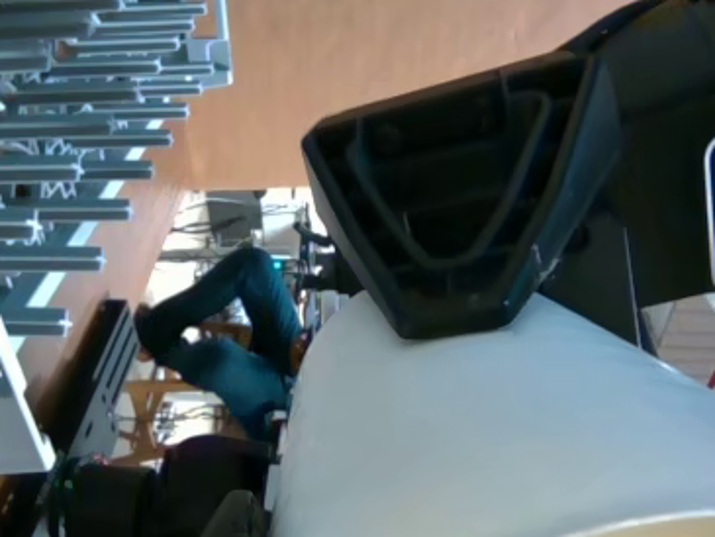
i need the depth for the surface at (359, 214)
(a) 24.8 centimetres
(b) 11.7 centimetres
b
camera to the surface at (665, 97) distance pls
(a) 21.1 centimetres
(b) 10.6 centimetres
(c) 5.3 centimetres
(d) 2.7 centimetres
a
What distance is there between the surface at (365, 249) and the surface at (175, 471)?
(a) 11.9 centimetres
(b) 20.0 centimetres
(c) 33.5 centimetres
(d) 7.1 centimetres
c
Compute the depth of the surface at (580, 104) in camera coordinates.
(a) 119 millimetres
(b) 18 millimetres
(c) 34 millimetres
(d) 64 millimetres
a
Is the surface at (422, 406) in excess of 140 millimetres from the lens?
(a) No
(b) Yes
a
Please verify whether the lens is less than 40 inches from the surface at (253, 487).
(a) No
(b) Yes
b
